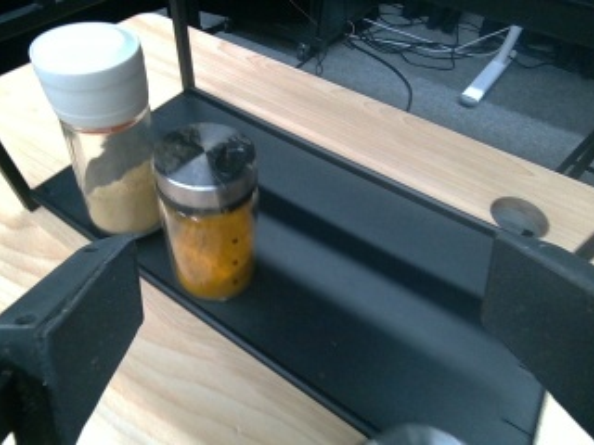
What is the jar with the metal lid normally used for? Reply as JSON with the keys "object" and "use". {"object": "jar with a metal lid", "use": "storing and dispensing spices or seasoning"}
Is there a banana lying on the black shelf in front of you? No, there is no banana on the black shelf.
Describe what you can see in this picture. Between two dark gripper fingers, I see a black rack on a light wooden table holding a white-lidded jar of pale powder and a metal-lidded jar of orange-yellow contents, with cables on a grey floor behind.
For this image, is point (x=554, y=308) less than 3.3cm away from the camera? no
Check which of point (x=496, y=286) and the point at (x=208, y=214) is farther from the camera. point at (x=208, y=214)
